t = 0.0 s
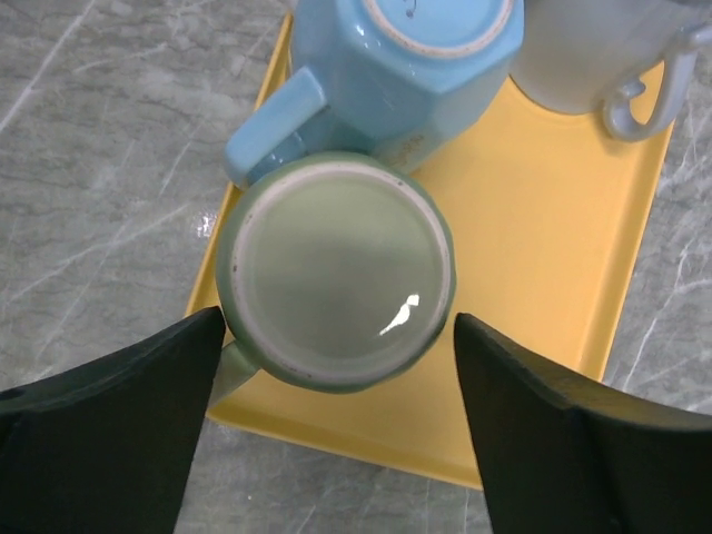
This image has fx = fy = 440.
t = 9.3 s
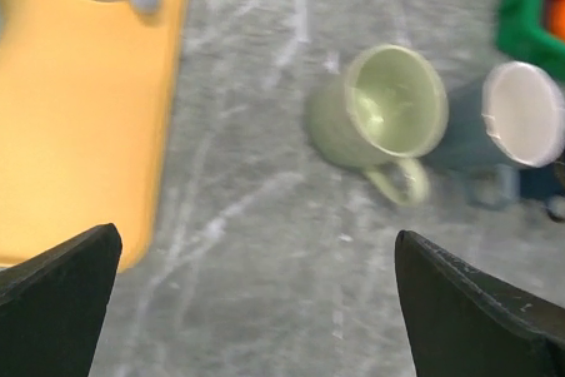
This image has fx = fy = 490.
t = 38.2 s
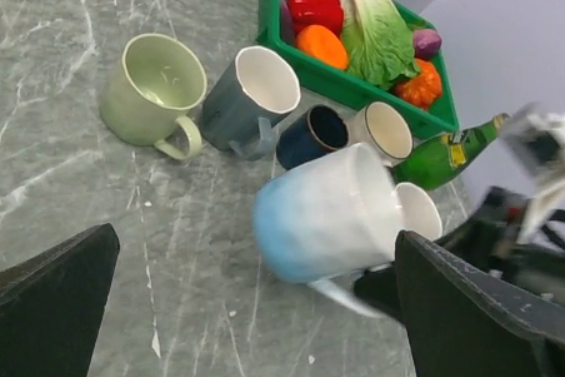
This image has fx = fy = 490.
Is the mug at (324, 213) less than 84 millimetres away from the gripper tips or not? No
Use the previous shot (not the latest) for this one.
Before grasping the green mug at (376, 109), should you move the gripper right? Yes
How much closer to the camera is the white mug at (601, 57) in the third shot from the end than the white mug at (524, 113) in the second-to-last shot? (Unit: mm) 208 millimetres
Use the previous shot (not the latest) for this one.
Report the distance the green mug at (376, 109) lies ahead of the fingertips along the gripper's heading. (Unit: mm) 266 millimetres
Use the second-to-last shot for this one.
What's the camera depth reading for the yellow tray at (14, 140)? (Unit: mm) 354 millimetres
